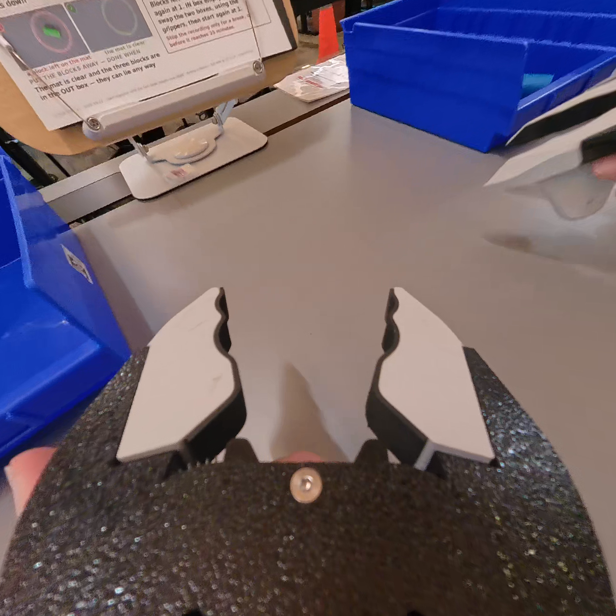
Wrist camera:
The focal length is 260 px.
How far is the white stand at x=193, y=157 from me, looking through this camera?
Estimated at 41.0 centimeters.
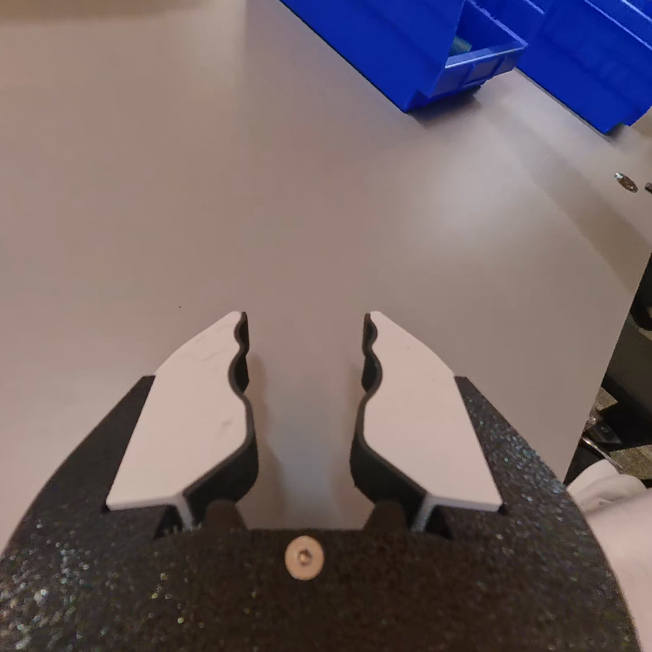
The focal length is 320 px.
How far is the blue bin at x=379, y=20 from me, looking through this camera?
Estimated at 32.0 centimeters.
